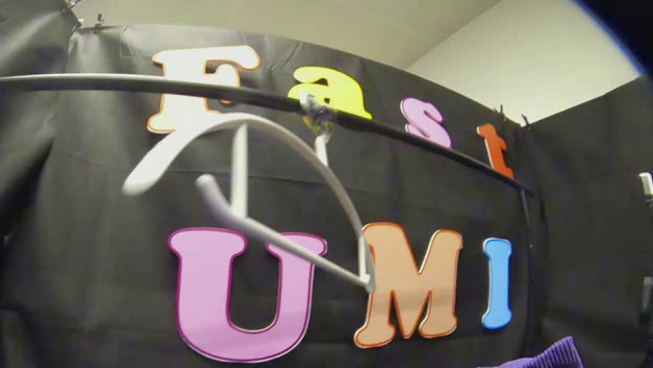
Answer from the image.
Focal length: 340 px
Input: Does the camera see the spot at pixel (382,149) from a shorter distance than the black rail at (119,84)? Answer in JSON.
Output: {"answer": false}
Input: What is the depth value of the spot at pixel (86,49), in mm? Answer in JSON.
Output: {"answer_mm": 705}
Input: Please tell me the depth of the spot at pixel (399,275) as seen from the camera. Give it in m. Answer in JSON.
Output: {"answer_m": 0.709}
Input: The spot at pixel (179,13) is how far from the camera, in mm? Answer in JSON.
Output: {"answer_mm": 1752}
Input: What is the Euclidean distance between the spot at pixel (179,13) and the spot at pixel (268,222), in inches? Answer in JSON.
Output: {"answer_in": 74.2}
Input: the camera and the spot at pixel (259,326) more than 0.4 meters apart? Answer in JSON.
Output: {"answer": true}
